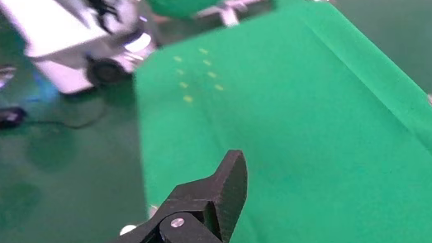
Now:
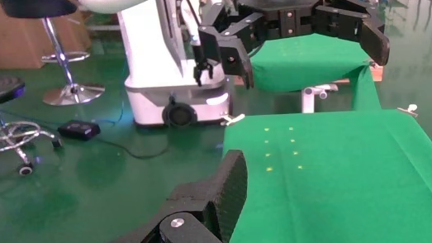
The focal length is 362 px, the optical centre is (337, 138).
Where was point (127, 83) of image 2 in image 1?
[30, 54]
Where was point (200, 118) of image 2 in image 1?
[128, 69]
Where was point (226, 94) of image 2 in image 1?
[146, 35]
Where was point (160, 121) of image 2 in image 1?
[87, 84]
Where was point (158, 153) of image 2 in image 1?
[97, 118]
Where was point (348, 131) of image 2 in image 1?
[264, 37]
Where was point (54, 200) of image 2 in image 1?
[7, 194]
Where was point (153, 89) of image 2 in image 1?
[62, 52]
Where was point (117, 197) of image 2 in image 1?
[71, 173]
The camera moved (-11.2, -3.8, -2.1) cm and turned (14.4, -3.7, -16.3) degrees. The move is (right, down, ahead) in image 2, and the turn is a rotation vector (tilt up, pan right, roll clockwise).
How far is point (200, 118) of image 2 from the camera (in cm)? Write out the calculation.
In image 1: (128, 69)
Lens distortion: small
Without the rotation = (128, 69) rotated by (-14.4, 3.7, 16.3) degrees = (177, 111)
Parallax in x = 177 - 200 = -23 px
Pixels from centre = 177 - 337 = -160 px
Depth = (focal length * move right - pixels from centre * move ahead) / parallax = (362 * (-11.2) - (-160) * (-2.1)) / (-23) = (-4054.4 - 336) / (-23) = -4390.4 / (-23) = 190.9 cm
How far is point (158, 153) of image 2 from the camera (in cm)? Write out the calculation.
In image 1: (97, 118)
Lens distortion: small
Without the rotation = (97, 118) rotated by (-14.4, 3.7, 16.3) degrees = (132, 146)
Parallax in x = 132 - 158 = -26 px
Pixels from centre = 132 - 337 = -205 px
Depth = (focal length * move right - pixels from centre * move ahead) / parallax = (362 * (-11.2) - (-205) * (-2.1)) / (-26) = (-4054.4 - 430.5) / (-26) = -4484.9 / (-26) = 172.5 cm
